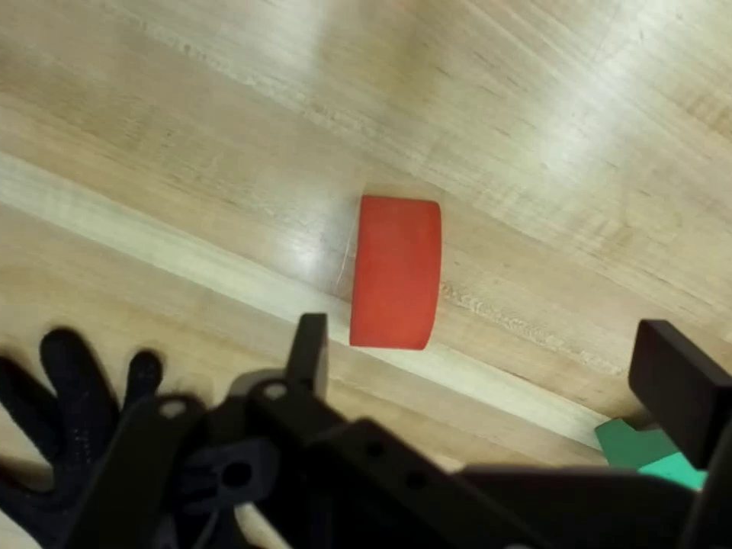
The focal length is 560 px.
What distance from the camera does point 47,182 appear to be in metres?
0.259

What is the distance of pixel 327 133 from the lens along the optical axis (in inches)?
9.54

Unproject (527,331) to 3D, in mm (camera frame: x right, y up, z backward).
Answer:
(88, -31, -301)

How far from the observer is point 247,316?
300 millimetres

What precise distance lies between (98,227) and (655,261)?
0.272 meters

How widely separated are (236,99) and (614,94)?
157 millimetres

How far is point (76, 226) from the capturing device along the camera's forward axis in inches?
10.69

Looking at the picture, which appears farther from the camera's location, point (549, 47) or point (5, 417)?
point (5, 417)

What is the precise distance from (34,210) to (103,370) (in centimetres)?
10.2

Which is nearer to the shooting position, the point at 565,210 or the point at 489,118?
the point at 489,118

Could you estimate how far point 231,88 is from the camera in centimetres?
23.3

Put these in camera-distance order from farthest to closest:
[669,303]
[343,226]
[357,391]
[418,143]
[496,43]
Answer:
[357,391] > [669,303] > [343,226] > [418,143] > [496,43]

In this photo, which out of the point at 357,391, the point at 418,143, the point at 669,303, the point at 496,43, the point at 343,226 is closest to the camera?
the point at 496,43

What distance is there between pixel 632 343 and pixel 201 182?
0.790 feet

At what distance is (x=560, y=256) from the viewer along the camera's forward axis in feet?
0.897

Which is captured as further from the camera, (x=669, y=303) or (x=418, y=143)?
(x=669, y=303)

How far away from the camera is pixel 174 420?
0.103m

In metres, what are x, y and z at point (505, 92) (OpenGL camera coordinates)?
(0.058, 0.075, -0.231)

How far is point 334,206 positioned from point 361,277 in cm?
4.5

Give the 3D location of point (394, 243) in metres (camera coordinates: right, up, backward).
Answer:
(0.012, 0.013, -0.234)

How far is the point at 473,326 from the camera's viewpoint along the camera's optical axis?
0.299m

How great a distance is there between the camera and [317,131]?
242mm

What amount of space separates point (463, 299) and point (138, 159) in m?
0.169
